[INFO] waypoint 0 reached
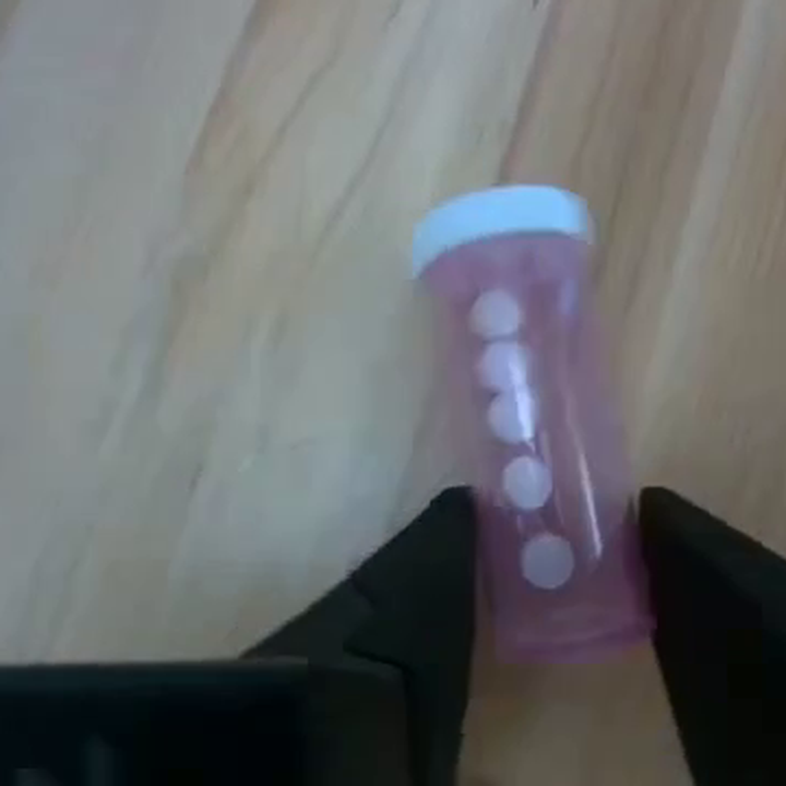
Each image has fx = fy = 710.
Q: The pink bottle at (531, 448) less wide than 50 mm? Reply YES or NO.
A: YES.
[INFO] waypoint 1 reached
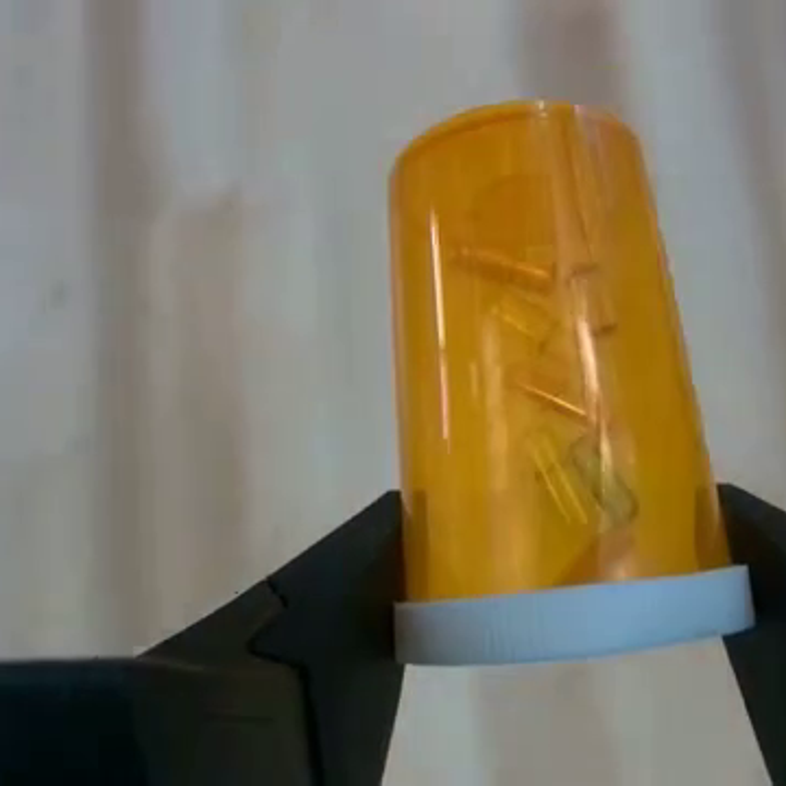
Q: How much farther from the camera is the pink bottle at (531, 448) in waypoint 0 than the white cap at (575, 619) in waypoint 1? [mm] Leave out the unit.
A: 25
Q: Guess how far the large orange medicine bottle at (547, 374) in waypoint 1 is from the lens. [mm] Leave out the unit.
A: 84
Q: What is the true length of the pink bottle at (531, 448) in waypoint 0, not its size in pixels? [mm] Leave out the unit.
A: 66
